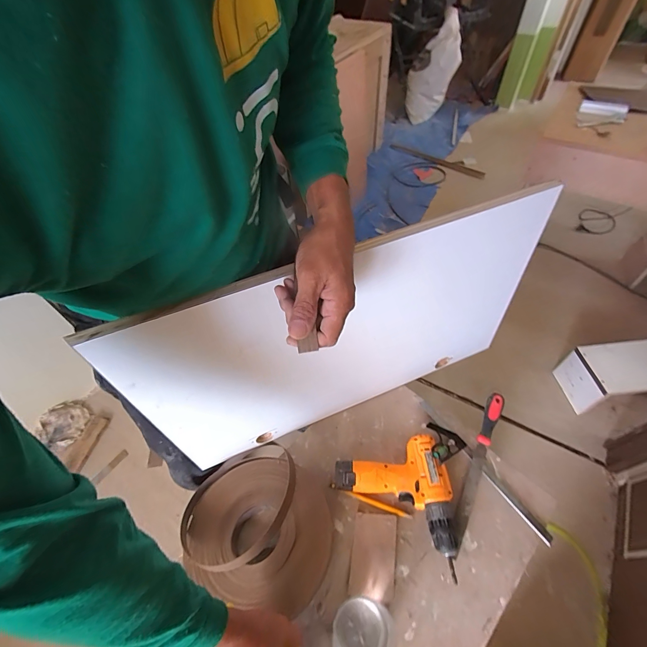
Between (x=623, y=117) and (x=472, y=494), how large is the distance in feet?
4.781

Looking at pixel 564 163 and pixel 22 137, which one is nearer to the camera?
pixel 22 137

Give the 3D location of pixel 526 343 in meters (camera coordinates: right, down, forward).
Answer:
(0.886, 0.088, 1.461)

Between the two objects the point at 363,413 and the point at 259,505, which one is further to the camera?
the point at 363,413

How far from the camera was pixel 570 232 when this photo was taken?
1785 millimetres

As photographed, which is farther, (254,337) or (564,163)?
(564,163)

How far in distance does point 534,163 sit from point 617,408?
0.948m

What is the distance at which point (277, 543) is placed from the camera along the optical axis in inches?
21.27

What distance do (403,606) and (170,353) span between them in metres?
0.519

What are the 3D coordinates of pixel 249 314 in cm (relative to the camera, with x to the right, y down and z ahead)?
(-9.6, -1.1, 43.3)

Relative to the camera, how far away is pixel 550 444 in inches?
44.53

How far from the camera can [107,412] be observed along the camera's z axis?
50.49 inches

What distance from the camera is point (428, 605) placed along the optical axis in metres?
0.513

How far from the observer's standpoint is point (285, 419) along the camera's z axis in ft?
2.175

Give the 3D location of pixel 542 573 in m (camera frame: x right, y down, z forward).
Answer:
(0.597, 0.682, 0.913)

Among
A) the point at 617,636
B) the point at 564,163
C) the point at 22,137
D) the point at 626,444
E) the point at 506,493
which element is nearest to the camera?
the point at 22,137

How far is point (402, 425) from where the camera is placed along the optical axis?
689 millimetres

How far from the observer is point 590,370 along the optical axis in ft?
3.586

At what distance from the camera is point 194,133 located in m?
0.230

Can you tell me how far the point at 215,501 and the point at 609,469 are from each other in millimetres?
1183

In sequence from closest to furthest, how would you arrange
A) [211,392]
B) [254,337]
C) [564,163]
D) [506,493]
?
[254,337] → [211,392] → [506,493] → [564,163]

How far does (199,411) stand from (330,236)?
0.360 metres

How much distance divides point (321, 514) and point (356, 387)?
245mm
